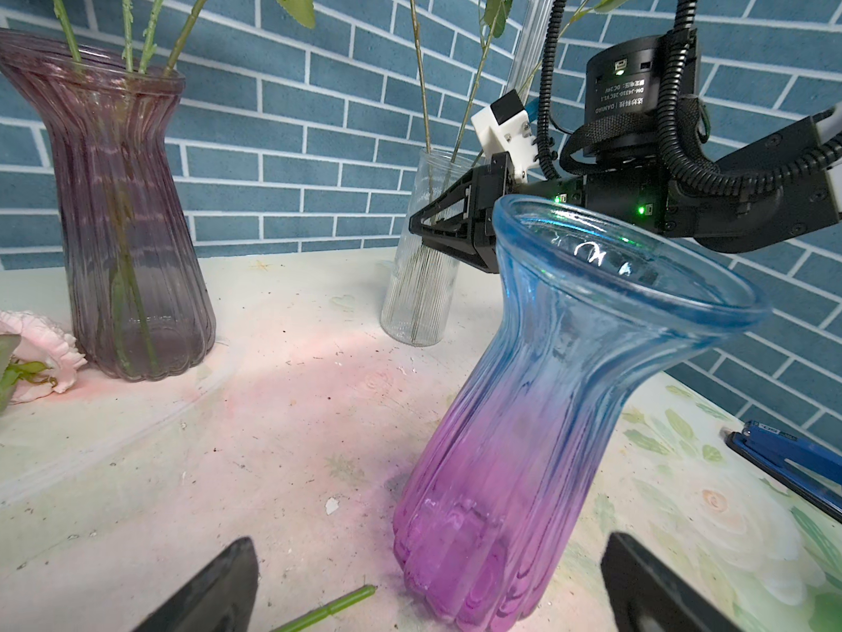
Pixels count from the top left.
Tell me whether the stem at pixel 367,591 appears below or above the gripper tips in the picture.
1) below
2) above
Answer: 1
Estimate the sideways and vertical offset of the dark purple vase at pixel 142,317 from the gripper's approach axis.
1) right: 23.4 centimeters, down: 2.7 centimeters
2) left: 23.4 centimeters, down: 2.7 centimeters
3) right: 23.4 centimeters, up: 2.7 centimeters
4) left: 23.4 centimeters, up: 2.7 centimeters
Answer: 2
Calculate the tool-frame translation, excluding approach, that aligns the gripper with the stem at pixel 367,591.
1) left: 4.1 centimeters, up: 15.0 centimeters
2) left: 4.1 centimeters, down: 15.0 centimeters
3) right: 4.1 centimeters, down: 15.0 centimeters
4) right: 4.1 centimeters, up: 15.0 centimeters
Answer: 2
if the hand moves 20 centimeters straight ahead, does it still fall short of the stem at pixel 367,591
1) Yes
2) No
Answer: 2
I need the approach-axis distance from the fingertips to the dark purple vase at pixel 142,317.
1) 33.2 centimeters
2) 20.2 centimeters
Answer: 2
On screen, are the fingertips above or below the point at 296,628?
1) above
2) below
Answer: 1
